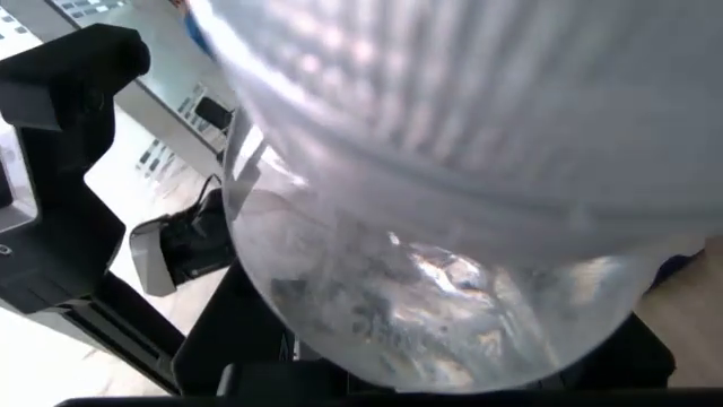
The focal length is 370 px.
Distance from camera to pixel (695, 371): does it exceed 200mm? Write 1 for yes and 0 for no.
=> 1
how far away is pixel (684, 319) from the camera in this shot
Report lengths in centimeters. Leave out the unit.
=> 42.3
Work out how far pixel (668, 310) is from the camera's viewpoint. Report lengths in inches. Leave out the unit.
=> 17.2
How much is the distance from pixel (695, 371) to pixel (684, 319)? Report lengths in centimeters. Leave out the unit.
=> 5.9
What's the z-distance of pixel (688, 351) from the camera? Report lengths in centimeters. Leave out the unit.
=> 40.2
